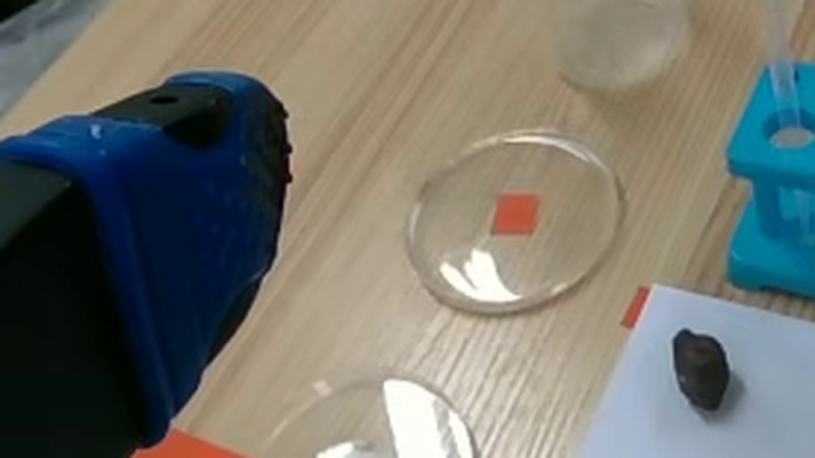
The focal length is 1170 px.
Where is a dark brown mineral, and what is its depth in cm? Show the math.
Position in the image: (701, 364)
Edge pixels: (701, 335), (701, 409)
Apparent size = 409 - 335 = 74 px
Real size ≈ 2.5 cm
Distance = focal length · real size / apparent size = 1170 · 2.5 / 74 = 39.5 cm
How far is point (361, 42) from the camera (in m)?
0.591
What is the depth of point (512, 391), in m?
0.433
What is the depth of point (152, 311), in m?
0.097
